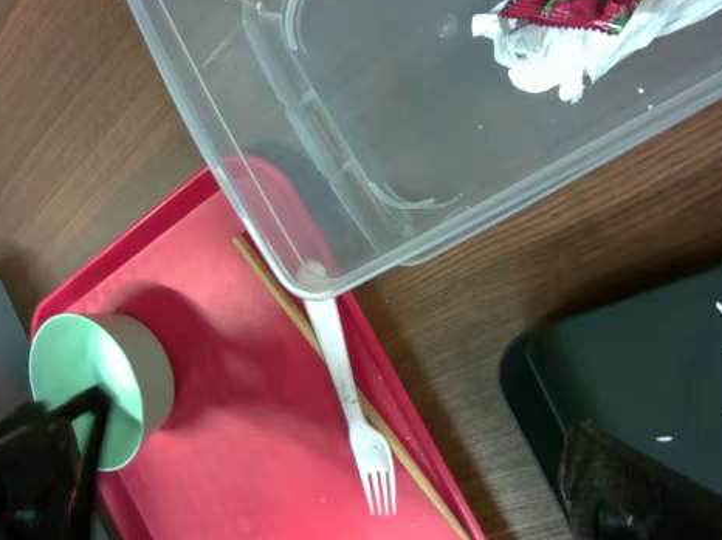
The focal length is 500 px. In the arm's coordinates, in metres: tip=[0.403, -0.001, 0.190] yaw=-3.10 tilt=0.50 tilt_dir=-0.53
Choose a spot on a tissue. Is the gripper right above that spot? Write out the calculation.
Tissue: at (539, 58)
Spot straight below the gripper: (475, 271)
Offset right in the image ~ 0.026 m
Offset up in the image ~ 0.103 m
Image right, in the arm's axes = (cos(yaw), sin(yaw)) = (cos(-3.10), sin(-3.10)) = (-0.999, -0.042)
Image up, in the arm's axes = (-sin(yaw), cos(yaw)) = (0.042, -0.999)
Move = offset right * image right + offset up * image up = 0.026 * (-0.999, -0.042) + 0.103 * (0.042, -0.999) = (-0.022, -0.104) m
New position = tip + move = (0.403, -0.001) + (-0.022, -0.104) = (0.381, -0.105) m
Distance to move = sqrt((-0.022)**2 + (-0.104)**2) = 0.106 m
Lined up (within 0.02 m)? 0.106 >= 0.02, so no
